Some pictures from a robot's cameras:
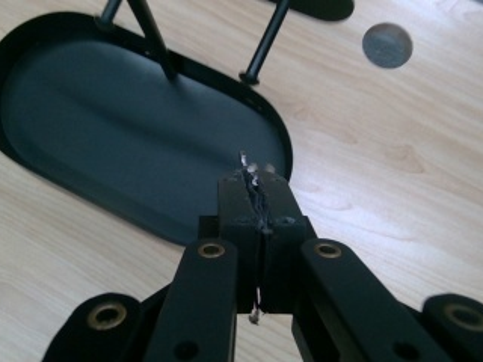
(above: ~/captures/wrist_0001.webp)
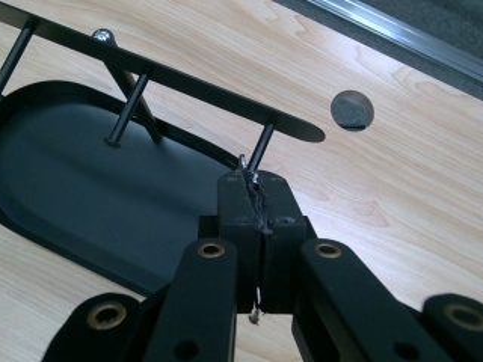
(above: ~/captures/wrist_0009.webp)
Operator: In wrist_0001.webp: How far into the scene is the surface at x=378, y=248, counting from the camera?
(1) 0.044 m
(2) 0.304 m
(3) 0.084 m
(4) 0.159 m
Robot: 2
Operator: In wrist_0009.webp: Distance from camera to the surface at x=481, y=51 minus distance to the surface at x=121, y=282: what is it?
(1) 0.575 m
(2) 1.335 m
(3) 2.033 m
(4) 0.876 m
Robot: 4
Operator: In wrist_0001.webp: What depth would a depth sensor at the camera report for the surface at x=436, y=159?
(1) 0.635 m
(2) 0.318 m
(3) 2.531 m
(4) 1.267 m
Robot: 2
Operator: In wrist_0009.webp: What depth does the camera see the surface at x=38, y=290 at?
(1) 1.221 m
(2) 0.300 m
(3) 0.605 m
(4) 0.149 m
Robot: 2
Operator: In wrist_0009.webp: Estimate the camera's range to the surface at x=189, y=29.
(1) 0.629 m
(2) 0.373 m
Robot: 2
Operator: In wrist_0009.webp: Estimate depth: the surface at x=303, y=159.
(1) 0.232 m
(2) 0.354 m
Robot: 2
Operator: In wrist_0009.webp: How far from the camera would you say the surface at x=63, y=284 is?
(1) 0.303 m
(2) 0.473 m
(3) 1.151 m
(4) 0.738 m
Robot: 1
